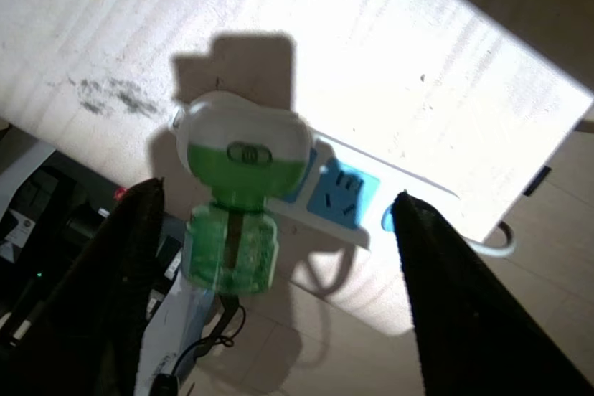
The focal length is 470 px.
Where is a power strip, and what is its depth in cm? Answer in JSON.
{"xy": [351, 186], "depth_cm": 30.5}
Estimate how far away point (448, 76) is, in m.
0.281
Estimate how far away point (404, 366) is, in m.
1.322
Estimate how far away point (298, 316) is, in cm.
129.2
